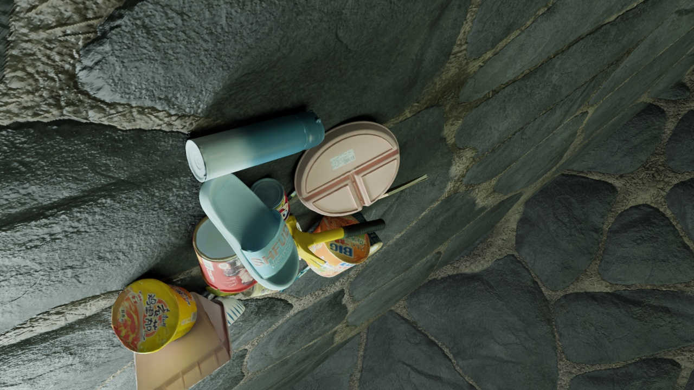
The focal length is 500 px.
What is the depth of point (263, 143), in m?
0.734
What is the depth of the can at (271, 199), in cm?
94.6
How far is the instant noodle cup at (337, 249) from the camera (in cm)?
126.2
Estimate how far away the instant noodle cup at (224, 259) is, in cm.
93.1
